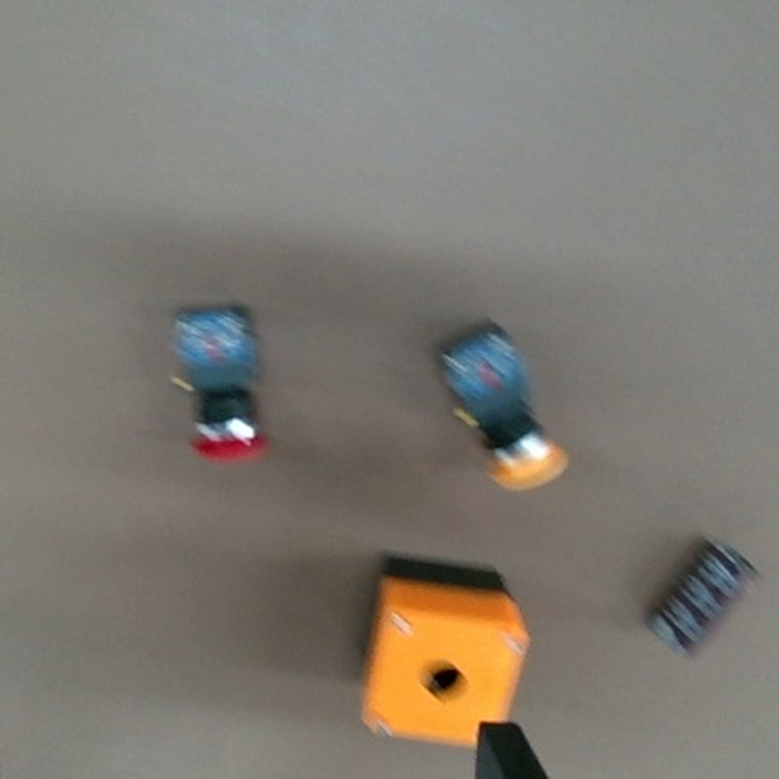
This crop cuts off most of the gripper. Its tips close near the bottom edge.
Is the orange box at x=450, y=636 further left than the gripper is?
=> no
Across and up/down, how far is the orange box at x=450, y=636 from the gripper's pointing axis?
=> right by 9.3 cm, down by 7.2 cm
